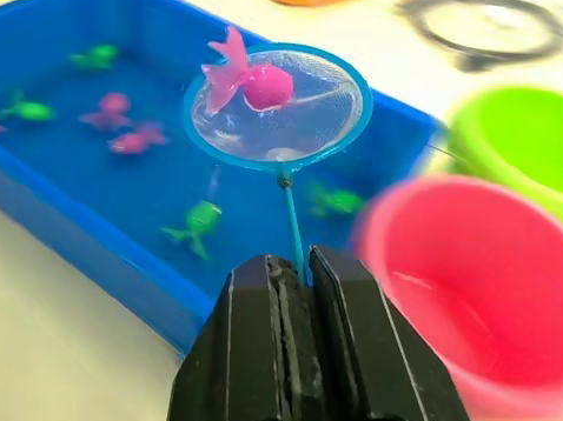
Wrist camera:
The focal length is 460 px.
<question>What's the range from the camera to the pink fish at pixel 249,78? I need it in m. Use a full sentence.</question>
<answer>From where the picture was taken, the pink fish at pixel 249,78 is about 0.182 meters away.</answer>
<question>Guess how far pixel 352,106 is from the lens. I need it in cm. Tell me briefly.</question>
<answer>Pixel 352,106 lies at roughly 17.6 centimeters from the camera.</answer>
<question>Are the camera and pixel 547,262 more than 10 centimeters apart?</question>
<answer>yes</answer>
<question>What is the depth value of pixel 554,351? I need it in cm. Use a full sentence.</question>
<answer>The estimated depth of pixel 554,351 from the camera is 21.4 centimeters.</answer>
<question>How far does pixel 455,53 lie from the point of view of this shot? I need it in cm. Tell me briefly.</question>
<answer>Along the camera's viewing axis, pixel 455,53 is 50.9 centimeters out.</answer>
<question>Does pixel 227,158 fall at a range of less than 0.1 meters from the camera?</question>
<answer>no</answer>
